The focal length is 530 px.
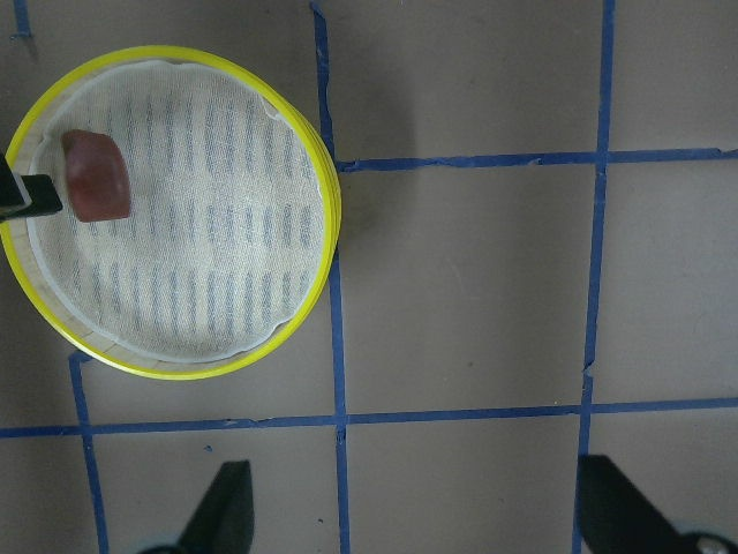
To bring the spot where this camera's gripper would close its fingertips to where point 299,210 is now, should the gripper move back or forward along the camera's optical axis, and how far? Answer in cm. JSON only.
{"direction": "forward", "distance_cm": 22.1}

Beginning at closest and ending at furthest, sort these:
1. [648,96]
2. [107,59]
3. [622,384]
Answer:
[107,59], [648,96], [622,384]

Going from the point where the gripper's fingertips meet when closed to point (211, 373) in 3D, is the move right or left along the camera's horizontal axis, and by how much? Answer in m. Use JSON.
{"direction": "left", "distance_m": 0.124}

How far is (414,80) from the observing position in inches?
17.60

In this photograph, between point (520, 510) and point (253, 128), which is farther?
point (520, 510)

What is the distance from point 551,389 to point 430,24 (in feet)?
1.14

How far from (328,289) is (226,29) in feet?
0.77

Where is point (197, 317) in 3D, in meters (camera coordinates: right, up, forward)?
(-0.133, -0.033, 0.398)

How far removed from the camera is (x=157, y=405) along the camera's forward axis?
0.51 m

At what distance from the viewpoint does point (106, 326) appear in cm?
39.4

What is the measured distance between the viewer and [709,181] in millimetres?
470

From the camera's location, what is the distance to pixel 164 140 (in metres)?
0.37

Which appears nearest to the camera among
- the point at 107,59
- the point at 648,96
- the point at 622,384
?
the point at 107,59

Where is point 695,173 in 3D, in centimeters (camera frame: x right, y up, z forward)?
(28.2, 8.8, 46.8)

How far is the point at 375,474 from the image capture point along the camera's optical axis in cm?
52.6

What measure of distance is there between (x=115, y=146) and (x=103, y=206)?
0.05 meters

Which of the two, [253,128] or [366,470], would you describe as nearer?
[253,128]

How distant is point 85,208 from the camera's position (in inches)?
13.90

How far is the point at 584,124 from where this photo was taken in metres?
0.46

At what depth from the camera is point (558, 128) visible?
0.46 m

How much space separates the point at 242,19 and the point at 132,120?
13.6 centimetres

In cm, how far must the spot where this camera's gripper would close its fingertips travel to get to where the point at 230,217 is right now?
27.1

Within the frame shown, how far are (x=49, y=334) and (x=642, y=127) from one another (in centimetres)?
56.2

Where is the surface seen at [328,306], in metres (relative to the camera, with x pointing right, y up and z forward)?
(-0.044, -0.030, 0.489)

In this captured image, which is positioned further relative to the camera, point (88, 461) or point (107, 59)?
point (88, 461)

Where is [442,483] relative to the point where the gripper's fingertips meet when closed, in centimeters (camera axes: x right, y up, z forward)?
(5.5, -14.8, 37.0)

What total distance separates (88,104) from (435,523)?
482mm
